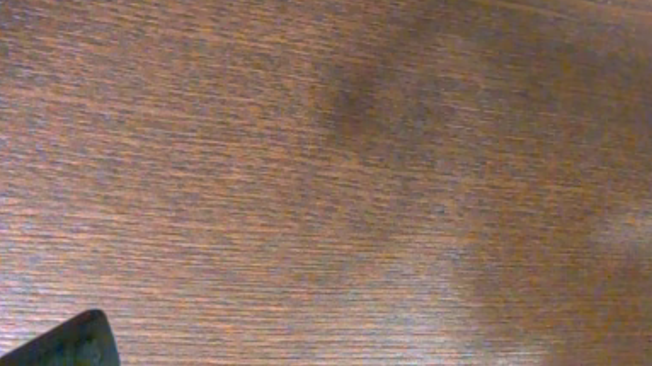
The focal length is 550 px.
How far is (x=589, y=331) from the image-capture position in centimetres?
17.4

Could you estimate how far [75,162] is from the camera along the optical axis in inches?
6.01

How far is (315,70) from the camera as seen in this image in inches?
6.07

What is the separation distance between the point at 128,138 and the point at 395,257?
0.08 m

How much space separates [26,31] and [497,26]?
0.13m

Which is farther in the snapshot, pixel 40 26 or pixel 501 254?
pixel 501 254

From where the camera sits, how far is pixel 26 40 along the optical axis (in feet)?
0.48

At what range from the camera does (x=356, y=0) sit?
0.15m

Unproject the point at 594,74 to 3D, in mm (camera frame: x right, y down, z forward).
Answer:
(84, -34, 161)

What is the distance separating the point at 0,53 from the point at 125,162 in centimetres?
4.0

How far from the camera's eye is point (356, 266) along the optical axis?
0.16m

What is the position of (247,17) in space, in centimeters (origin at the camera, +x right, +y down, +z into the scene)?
(-2.1, -4.5, 15.0)

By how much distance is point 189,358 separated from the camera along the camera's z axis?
0.536ft

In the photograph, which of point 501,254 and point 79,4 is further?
point 501,254

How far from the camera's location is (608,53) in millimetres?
161

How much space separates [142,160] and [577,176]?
0.420 ft

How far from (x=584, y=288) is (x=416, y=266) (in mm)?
57

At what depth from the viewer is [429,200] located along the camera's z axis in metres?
0.16

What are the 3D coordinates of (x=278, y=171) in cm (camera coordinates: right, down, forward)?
(-1.3, -0.4, 15.8)

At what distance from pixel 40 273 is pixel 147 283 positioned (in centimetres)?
2.7
